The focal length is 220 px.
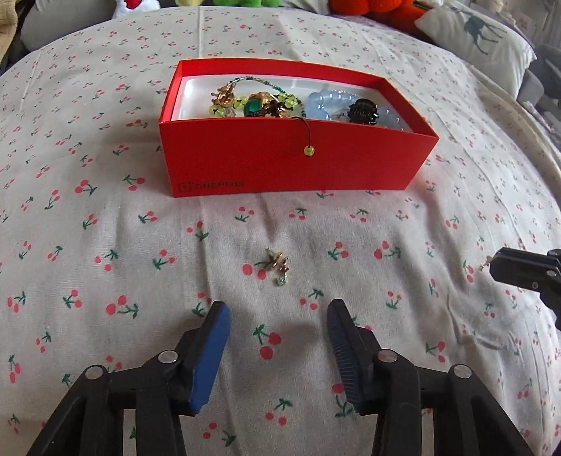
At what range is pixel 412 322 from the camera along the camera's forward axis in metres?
0.129

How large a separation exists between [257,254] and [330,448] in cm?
10.7

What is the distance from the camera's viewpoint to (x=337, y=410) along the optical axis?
0.320ft

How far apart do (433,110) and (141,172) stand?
0.352 metres

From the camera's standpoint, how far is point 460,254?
158mm

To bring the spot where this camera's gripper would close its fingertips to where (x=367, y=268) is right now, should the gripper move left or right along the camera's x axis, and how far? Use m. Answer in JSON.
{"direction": "right", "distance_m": 0.052}

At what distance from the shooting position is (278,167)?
150 mm

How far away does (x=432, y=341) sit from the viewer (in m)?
0.122

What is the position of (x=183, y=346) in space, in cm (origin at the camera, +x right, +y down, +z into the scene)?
(-3.7, 4.2, 8.7)

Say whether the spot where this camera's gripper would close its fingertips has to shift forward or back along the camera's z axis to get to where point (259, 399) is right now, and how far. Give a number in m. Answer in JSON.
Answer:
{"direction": "back", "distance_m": 0.033}

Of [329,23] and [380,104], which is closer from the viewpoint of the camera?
[380,104]

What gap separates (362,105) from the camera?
161 millimetres

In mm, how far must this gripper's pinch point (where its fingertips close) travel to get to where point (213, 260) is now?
42

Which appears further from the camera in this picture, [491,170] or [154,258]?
[491,170]

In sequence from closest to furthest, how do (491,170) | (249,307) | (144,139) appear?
(249,307) < (144,139) < (491,170)

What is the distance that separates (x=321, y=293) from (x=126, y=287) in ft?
0.342

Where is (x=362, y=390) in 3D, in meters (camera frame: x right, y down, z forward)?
(0.024, 0.046, 0.064)

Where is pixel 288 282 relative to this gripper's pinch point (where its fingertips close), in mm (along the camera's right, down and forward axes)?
(4, -10, 4)

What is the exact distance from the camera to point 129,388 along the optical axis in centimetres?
6.0

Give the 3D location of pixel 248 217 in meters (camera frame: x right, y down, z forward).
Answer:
(-0.020, -0.011, 0.152)

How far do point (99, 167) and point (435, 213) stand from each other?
0.844ft

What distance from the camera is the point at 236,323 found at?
4.64 inches

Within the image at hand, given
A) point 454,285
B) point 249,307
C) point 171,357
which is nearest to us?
point 171,357

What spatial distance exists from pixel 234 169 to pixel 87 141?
0.469 feet

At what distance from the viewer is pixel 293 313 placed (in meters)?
0.126

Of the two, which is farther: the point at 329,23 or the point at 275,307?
the point at 329,23

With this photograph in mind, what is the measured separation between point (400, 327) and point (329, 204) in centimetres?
9.0
